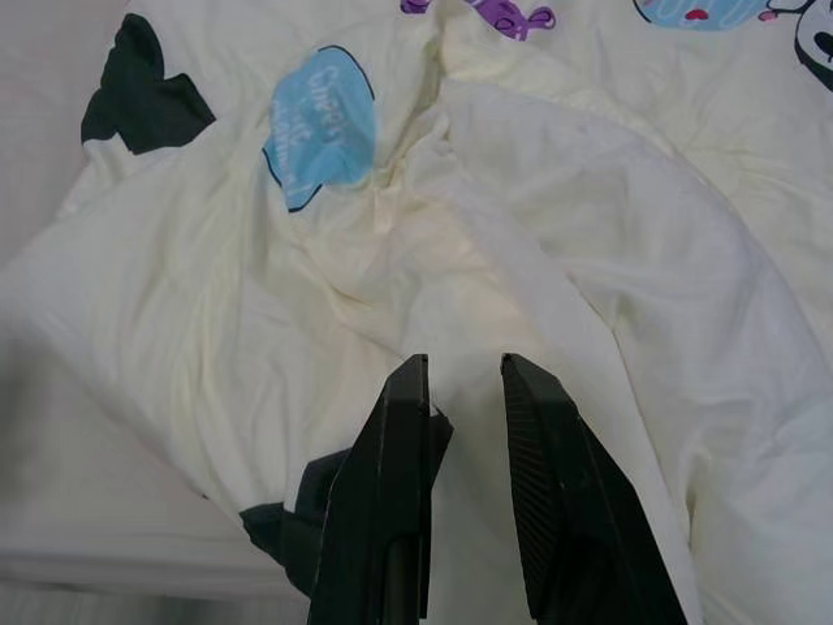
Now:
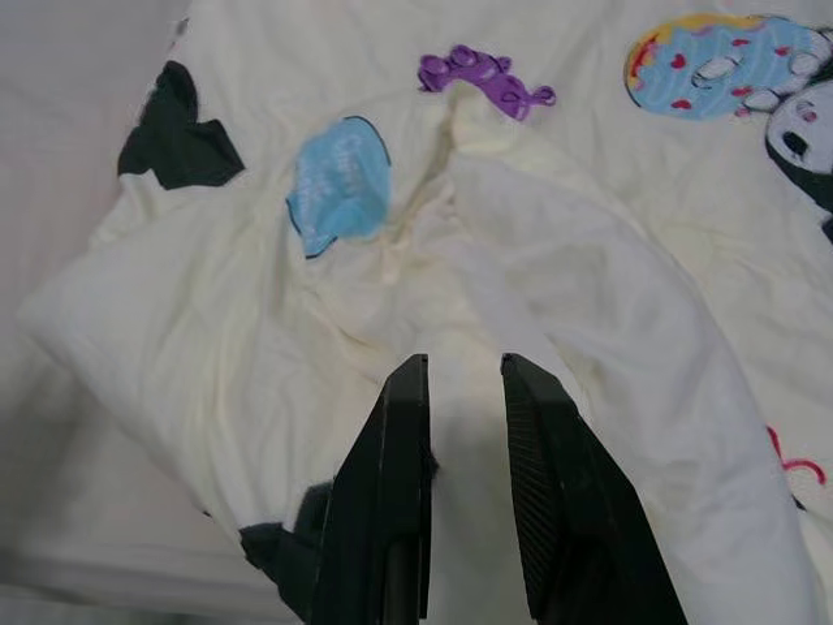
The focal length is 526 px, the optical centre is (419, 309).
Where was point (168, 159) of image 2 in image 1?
[134, 121]
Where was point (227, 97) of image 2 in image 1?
[192, 46]
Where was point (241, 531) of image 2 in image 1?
[241, 515]
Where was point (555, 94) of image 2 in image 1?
[554, 16]
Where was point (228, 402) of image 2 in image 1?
[215, 376]
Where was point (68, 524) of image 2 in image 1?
[64, 518]
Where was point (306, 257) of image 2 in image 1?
[289, 210]
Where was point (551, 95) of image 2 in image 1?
[550, 17]
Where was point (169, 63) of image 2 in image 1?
[129, 16]
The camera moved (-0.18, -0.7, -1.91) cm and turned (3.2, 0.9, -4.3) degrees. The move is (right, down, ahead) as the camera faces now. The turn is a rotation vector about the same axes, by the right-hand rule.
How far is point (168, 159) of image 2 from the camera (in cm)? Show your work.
Same point in image 1: (134, 121)
Lens distortion: small
With the camera's turn undone = (134, 121) rotated by (-3.2, -0.9, 4.3) degrees = (143, 131)
Disparity in y = 131 - 159 = -28 px
Pixels from centre = 131 - 309 = -178 px
Depth = (focal length · move down - pixels from centre · move ahead) / disparity = (526 · (-0.7) - (-178) · (-1.91)) / (-28) = (-368.2 - 339.98) / (-28) = -708.18 / (-28) = 25.3 cm
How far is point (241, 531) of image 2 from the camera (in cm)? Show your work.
Same point in image 1: (241, 515)
Lens distortion: small
With the camera's turn undone = (241, 515) rotated by (-3.2, -0.9, 4.3) degrees = (211, 536)
Disparity in x = 211 - 241 = -30 px
Pixels from centre = 211 - 419 = -208 px
Depth = (focal length · move right - pixels from centre · move ahead) / disparity = (526 · (-0.18) - (-208) · (-1.91)) / (-30) = (-94.68 - 397.28) / (-30) = -491.96 / (-30) = 16.4 cm
